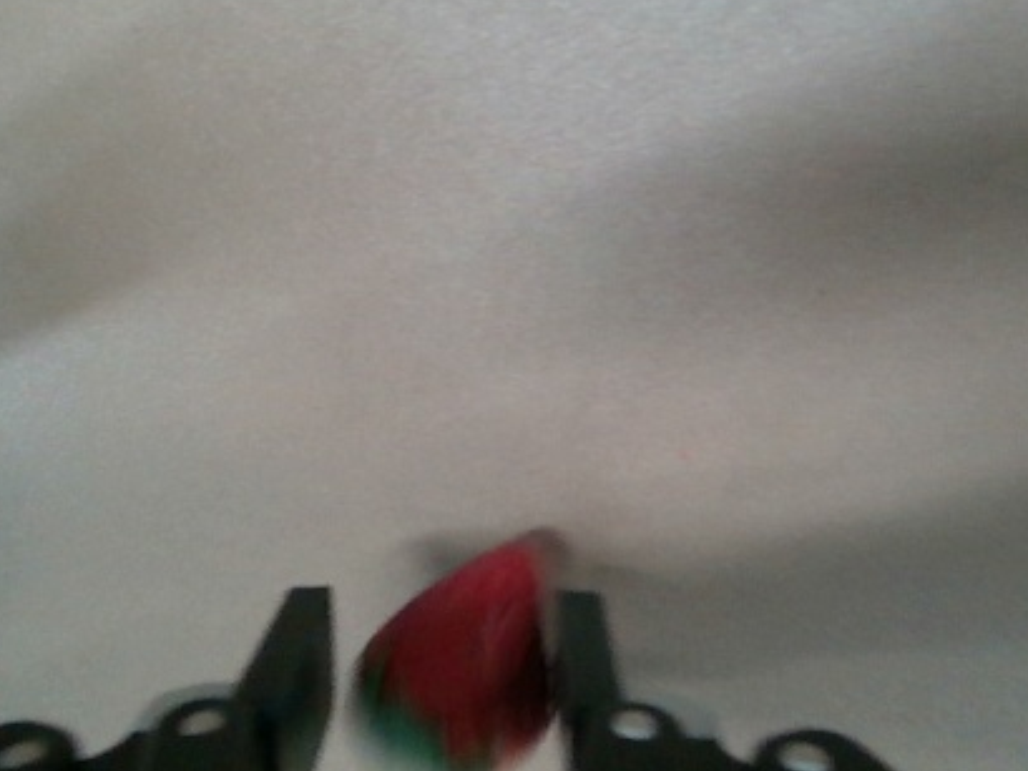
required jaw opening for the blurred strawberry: 3.4 centimetres
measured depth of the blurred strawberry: 14.0 centimetres
